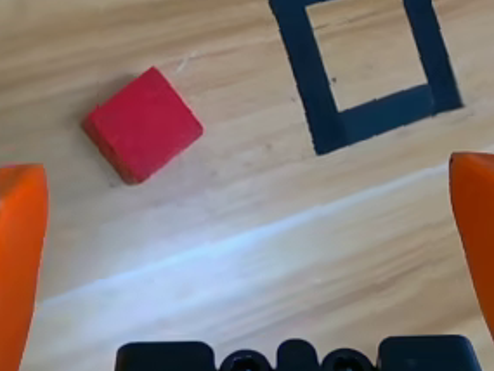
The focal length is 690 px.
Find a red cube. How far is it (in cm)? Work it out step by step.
Pixel: (143, 127)
Edges: (117, 94), (167, 160)
Span in pixels = sqrt((167 - 117)^2 + (160 - 94)^2) = 83 px
Actual span: about 3.8 cm
Depth = focal length * actual span / span in pixels = 690 * 3.8 / 83 = 31.6 cm
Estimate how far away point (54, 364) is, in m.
0.332
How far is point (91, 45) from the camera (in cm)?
35.2
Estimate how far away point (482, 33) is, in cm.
41.7
